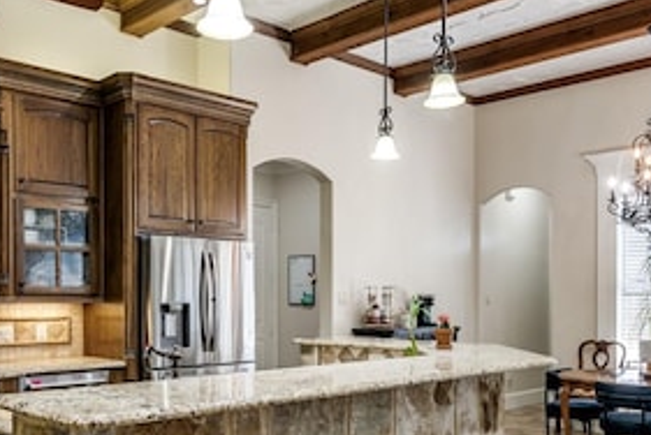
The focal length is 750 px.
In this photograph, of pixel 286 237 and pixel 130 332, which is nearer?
pixel 130 332

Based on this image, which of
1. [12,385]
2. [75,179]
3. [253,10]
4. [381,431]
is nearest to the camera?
[381,431]

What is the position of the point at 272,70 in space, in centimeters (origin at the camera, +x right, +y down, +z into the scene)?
(-45, -120, 642)

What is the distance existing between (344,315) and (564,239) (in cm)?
248

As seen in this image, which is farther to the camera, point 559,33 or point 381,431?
point 559,33

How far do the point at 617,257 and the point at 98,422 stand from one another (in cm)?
654

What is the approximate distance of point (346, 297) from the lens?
682cm

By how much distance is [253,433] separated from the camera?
2.19 meters

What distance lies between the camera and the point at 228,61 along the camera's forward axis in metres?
6.06

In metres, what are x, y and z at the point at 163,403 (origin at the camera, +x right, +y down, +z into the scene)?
(-0.40, 0.46, 1.80)

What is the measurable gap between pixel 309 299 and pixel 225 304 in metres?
2.76

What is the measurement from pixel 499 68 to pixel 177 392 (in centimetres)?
563

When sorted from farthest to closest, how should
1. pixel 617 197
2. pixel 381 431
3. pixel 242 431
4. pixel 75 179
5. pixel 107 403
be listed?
1. pixel 617 197
2. pixel 75 179
3. pixel 381 431
4. pixel 242 431
5. pixel 107 403

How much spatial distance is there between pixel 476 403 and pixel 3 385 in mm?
2628

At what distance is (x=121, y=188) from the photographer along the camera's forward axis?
4.88 m

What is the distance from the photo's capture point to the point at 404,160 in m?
7.60

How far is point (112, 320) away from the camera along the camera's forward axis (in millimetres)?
4930

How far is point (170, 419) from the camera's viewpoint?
1.89 m

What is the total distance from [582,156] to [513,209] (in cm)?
157

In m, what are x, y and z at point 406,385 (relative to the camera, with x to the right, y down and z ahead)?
(0.27, 0.56, 2.44)

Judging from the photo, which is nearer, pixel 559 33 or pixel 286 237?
pixel 559 33

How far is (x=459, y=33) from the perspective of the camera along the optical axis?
6.59 meters

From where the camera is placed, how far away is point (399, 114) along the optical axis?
24.9 ft
